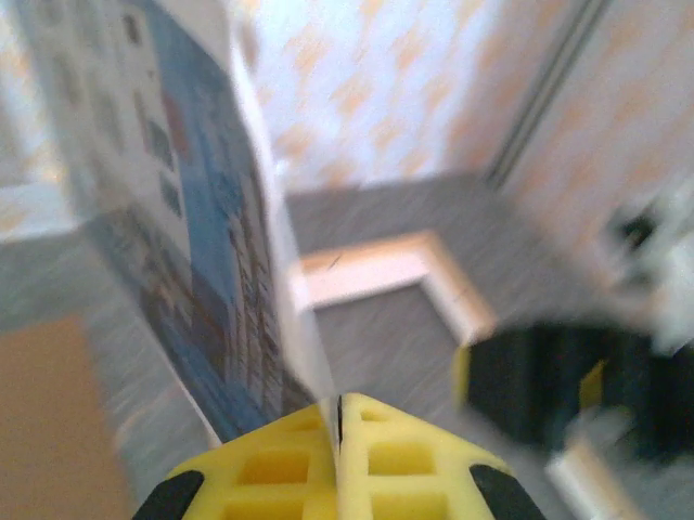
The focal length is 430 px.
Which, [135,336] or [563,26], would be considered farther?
[563,26]

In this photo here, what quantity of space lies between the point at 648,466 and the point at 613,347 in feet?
0.176

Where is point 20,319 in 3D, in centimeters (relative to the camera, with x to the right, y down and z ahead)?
(-33.4, 6.0, 43.8)

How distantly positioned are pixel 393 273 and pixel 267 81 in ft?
0.941

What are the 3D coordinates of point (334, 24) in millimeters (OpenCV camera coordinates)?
(-8, -273, 488)

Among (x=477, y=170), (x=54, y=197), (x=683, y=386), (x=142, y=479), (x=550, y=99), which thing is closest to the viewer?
(x=683, y=386)

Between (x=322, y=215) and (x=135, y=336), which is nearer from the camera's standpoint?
(x=135, y=336)

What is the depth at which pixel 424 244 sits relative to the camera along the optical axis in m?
0.615

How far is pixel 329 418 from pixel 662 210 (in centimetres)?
20.6

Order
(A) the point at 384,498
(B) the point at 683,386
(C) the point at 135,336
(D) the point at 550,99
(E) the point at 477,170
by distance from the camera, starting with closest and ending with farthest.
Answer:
(A) the point at 384,498
(B) the point at 683,386
(C) the point at 135,336
(D) the point at 550,99
(E) the point at 477,170

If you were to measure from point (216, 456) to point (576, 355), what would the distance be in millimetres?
170

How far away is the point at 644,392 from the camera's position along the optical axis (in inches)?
7.28

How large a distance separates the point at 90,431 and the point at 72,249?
0.759 feet

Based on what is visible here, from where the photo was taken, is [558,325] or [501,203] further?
[501,203]

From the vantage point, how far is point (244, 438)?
72mm

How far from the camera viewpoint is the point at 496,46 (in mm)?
611

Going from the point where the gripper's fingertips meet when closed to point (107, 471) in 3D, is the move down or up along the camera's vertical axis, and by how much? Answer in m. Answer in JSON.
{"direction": "down", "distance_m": 0.147}

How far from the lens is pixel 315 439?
7.2 centimetres

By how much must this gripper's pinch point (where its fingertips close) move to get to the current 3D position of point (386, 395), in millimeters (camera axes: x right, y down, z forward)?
(47, 112, 368)

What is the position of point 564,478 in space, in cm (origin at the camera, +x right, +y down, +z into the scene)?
(22.7, 22.2, 43.1)

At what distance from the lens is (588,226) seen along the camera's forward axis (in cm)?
69.5

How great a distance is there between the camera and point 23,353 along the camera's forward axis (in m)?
0.416

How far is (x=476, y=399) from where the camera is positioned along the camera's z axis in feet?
0.682

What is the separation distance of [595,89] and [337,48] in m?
0.408

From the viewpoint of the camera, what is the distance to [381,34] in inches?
20.52

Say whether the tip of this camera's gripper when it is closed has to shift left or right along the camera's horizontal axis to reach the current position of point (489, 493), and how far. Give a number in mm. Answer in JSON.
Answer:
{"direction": "right", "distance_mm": 18}

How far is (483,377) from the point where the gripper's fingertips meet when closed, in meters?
0.133
